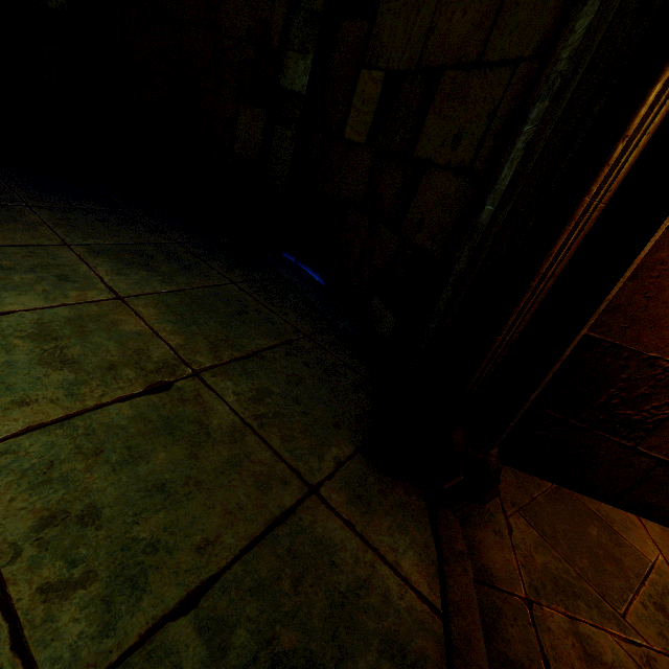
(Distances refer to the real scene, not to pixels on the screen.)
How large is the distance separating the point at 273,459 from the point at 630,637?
2030mm

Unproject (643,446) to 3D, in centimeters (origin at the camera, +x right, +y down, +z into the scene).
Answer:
(205, 75, 222)

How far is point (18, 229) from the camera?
3238 mm

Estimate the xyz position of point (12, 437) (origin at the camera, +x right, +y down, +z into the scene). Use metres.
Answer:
(-1.51, 0.48, 1.56)

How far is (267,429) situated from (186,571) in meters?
0.83

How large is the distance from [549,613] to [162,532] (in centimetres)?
190

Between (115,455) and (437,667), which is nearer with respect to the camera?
(437,667)

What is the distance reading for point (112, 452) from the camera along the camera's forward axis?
5.40 feet

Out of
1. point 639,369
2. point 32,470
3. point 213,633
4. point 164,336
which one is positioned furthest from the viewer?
point 164,336

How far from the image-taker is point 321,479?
6.12 ft

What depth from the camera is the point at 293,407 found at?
2.28 meters

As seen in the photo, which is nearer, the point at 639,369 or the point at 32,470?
the point at 32,470

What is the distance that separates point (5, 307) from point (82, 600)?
2076mm

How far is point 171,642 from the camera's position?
1.14 m

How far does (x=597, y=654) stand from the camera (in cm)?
157

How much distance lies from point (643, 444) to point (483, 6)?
3.16m

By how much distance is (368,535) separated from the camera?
5.48ft

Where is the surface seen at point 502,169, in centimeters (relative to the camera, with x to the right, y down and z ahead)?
(91, -89, 182)

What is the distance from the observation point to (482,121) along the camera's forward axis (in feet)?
7.34

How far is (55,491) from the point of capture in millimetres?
1427

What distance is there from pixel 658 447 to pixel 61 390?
3.69m

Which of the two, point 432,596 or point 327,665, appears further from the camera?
point 432,596

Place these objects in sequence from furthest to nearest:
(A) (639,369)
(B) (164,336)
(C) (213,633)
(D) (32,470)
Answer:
(B) (164,336), (A) (639,369), (D) (32,470), (C) (213,633)
